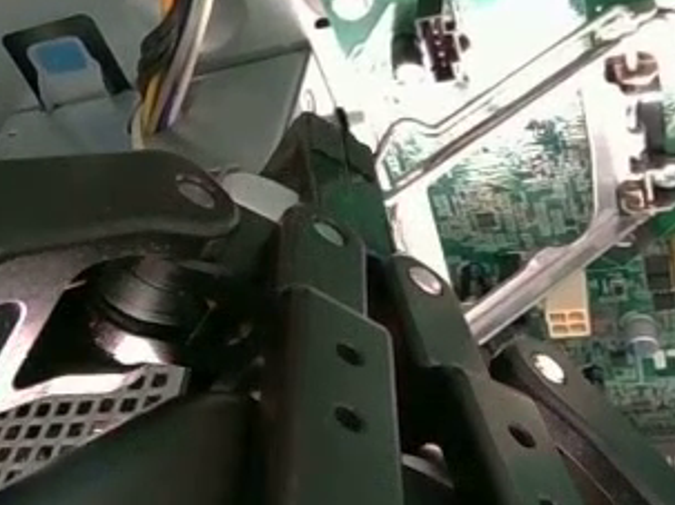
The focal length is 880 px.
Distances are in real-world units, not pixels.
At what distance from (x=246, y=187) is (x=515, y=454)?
0.204ft

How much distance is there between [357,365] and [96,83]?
14.4cm

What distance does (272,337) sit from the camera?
3.75 inches

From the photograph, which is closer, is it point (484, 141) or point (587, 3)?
point (587, 3)

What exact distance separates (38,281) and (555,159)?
0.135 meters

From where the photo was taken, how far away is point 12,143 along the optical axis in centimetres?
21.6

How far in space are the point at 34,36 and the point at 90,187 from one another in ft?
0.398

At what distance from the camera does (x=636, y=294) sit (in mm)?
226

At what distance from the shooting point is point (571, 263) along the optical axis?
20.8cm

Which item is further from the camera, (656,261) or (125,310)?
(656,261)

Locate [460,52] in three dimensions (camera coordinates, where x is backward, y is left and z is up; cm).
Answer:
(-17.2, -2.3, 3.9)

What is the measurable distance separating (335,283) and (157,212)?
24 mm

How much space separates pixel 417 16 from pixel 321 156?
0.122 feet

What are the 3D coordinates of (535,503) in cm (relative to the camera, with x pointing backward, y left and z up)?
(-8.7, -1.9, -2.4)

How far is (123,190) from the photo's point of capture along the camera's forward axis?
10.5 cm

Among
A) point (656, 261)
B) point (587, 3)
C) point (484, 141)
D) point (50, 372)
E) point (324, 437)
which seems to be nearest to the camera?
point (324, 437)

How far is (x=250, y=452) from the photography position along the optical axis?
81 millimetres

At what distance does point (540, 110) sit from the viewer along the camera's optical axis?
186mm

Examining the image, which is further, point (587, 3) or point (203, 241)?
point (587, 3)

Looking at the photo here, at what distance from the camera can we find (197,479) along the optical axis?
7.6cm

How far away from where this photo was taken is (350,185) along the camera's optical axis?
0.150 metres

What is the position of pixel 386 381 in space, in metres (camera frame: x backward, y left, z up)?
(-0.094, -0.005, -0.014)

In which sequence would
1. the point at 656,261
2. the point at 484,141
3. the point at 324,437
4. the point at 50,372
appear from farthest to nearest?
the point at 656,261
the point at 484,141
the point at 50,372
the point at 324,437
